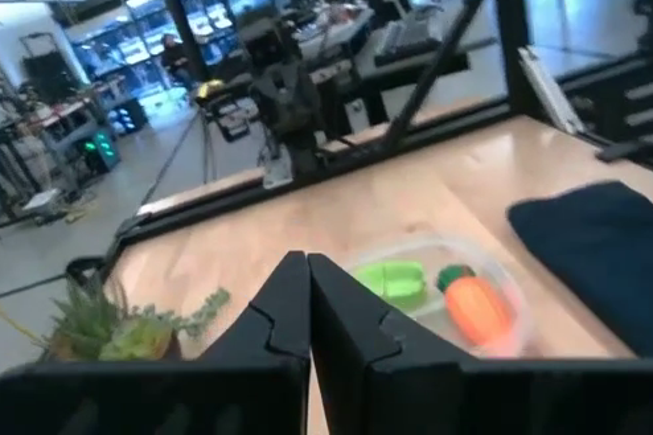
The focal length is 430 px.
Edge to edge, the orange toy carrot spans 4 centimetres.
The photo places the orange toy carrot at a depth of 34 centimetres.
